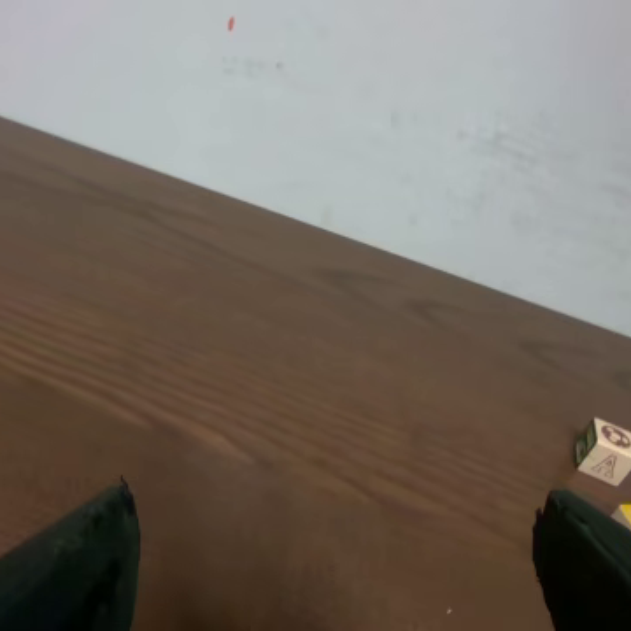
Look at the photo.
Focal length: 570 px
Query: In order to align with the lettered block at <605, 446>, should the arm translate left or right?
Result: right
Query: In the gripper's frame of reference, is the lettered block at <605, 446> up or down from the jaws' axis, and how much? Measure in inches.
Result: down: 6.9 in
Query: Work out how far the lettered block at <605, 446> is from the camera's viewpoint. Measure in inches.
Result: 15.1 in
